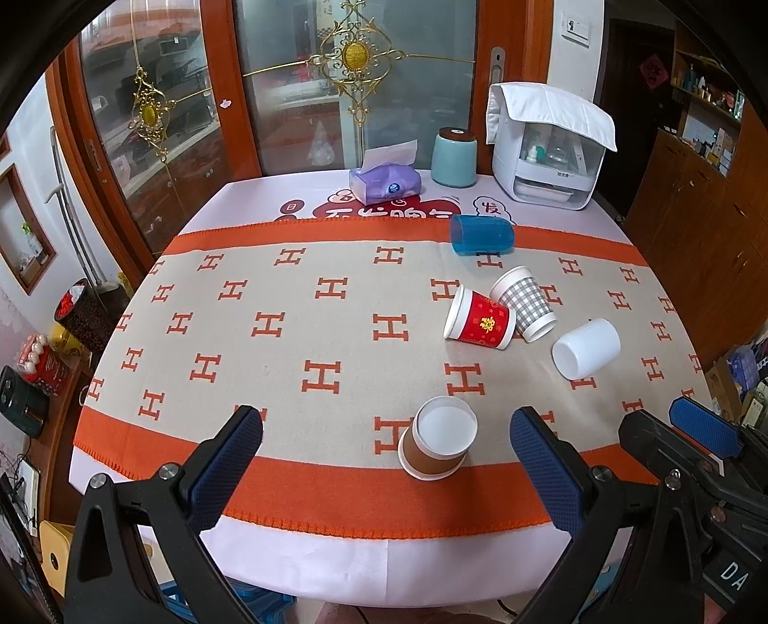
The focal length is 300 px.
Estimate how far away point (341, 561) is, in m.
0.220
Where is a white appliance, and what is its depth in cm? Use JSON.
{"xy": [550, 137], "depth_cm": 48.2}
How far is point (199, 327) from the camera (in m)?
0.399
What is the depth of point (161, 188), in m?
1.096
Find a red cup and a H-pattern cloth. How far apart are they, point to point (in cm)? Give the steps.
Red cup: pixel (478, 319), depth ≈ 33.0 cm
H-pattern cloth: pixel (316, 323), depth ≈ 39.9 cm
Offset across the image ≈ 20.2 cm
Depth offset = 39.9 - 33.0 = 6.9 cm
Total distance = √(offset across the image² + depth offset²) = √(20.2² + 6.9²) = 21.3 cm
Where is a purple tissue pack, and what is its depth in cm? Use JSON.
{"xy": [388, 176], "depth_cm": 56.5}
